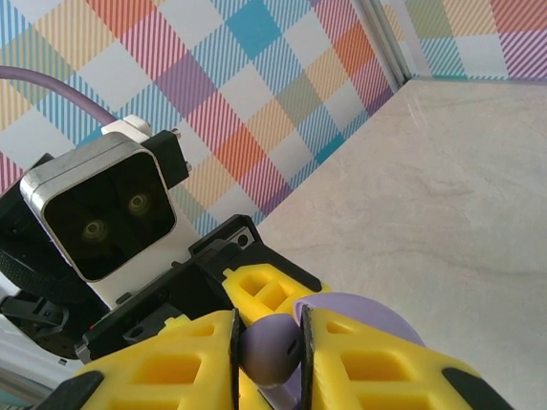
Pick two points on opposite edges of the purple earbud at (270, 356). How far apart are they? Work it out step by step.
Real size ≈ 1.5 cm
Edge pixels: (268, 315), (273, 386)
Apparent size = √((273 - 268)² + (386 - 315)²) = 71 px
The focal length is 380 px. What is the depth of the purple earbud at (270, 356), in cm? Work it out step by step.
Depth = focal length · real size / apparent size = 380 · 1.5 / 71 = 8.0 cm
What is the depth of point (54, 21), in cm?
58.2
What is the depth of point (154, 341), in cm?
7.3
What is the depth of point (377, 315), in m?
0.104
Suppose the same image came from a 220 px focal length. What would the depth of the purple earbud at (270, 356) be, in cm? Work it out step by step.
Depth = focal length · real size / apparent size = 220 · 1.5 / 71 = 4.6 cm
